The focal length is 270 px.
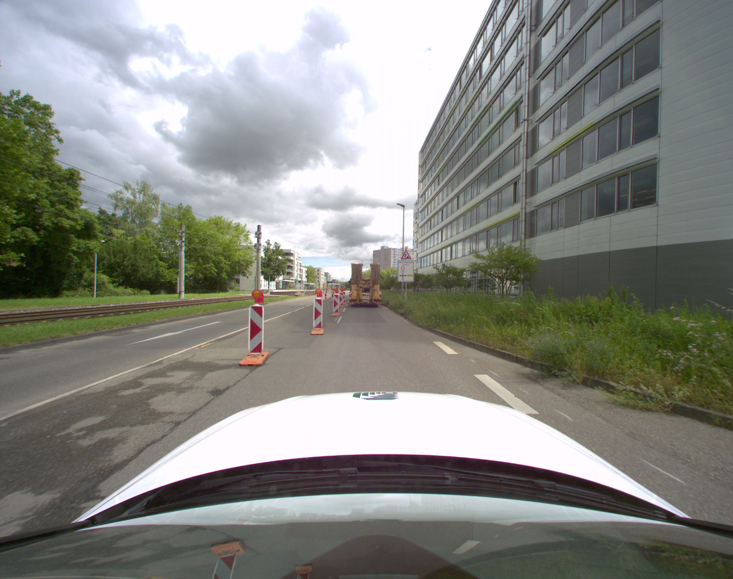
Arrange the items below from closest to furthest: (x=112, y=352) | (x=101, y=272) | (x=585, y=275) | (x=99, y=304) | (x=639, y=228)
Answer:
(x=112, y=352), (x=639, y=228), (x=585, y=275), (x=99, y=304), (x=101, y=272)

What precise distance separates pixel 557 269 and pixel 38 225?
41970mm

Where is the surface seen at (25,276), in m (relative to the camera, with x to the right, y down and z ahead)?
(-36.12, -1.12, 28.64)

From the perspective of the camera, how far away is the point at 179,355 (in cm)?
618

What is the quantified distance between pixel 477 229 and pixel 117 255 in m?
47.3

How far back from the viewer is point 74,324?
8.86m

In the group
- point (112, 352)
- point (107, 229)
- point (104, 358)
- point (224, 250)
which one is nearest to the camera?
point (104, 358)

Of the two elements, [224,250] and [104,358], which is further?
[224,250]

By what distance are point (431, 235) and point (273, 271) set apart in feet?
140

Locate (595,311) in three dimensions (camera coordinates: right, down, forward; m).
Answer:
(4.95, 0.52, 6.05)

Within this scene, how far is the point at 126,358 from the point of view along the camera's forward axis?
593cm

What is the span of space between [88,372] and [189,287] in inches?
2256

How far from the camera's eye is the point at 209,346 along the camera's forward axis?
7126 millimetres

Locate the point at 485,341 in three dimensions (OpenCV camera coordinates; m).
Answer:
(2.85, 1.32, 6.87)

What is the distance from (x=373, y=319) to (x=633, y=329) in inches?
381

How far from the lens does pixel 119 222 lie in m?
44.2

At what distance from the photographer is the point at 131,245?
39.8 metres

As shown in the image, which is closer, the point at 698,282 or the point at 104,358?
the point at 104,358

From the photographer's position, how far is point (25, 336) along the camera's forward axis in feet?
23.0

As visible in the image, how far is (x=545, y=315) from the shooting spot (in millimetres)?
6388

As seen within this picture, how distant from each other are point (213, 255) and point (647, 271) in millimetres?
59442

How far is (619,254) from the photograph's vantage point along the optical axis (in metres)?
14.7

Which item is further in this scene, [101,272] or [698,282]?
[101,272]
